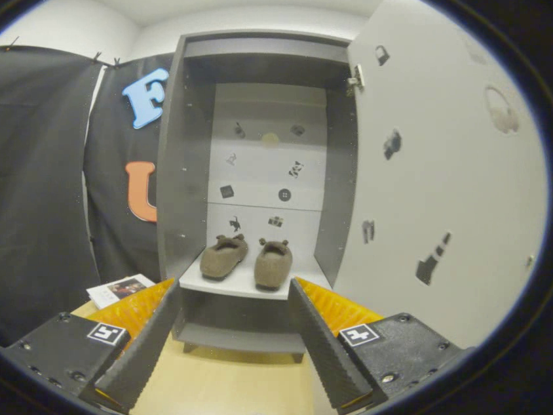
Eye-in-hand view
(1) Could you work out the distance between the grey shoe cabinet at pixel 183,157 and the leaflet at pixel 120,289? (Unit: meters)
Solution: My estimate is 0.592 m.
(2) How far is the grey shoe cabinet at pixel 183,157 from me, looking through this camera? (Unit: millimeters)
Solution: Close to 413 mm.
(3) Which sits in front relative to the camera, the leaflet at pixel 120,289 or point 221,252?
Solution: The nearer one is point 221,252.
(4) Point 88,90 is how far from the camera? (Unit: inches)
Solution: Somewhere near 25.0 in.
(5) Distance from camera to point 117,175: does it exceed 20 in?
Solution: yes
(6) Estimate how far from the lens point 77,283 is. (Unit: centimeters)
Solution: Roughly 69.3 cm from the viewpoint.
